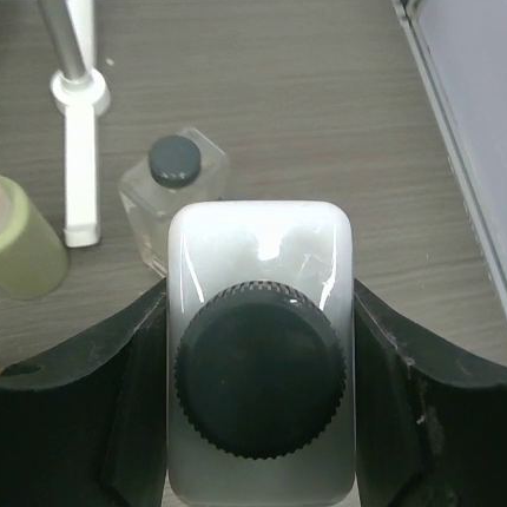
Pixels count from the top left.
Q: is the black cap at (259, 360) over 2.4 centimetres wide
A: yes
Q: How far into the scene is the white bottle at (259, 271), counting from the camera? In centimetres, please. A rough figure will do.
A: 11 centimetres or so.
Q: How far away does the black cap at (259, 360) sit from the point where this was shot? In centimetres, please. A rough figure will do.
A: The camera is 9 centimetres from the black cap at (259, 360).
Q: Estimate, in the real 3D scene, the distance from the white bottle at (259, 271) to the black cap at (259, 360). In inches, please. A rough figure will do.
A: Roughly 1 inch in a straight line.
